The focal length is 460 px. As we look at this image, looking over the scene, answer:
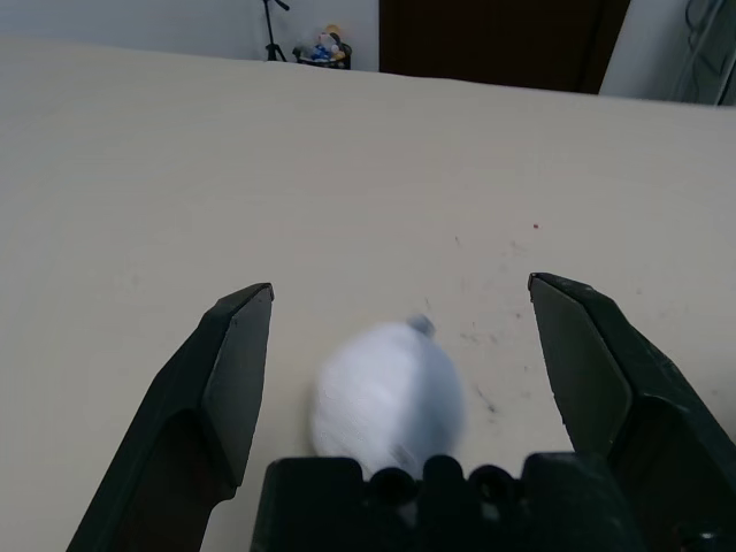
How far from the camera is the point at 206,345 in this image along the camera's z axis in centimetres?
9.2

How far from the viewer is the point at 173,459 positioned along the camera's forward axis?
76mm

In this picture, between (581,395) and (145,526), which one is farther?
(581,395)

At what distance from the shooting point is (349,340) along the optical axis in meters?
0.291

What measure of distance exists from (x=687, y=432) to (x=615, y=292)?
29.4 centimetres

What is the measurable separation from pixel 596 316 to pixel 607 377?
0.049 feet

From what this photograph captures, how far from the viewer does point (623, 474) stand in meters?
0.083

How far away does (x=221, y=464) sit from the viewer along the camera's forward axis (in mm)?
87

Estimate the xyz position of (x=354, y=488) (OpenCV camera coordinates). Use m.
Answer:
(-0.002, 0.029, 0.062)

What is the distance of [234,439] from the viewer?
0.299 feet

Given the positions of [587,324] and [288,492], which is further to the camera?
[587,324]

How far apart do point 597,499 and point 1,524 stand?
266 millimetres

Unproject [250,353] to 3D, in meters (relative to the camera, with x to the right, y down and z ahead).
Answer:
(-0.028, 0.018, 0.108)

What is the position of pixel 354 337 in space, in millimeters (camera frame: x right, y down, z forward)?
(-9, 38, 294)

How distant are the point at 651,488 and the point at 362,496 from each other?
52 millimetres

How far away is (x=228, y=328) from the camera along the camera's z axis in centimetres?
9.7

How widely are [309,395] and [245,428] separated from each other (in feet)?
0.555

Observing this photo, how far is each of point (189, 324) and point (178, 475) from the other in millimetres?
235

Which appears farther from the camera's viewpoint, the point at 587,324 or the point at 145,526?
the point at 587,324

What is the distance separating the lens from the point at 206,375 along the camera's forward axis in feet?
0.277

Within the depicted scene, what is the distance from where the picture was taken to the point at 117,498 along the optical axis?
0.064 metres
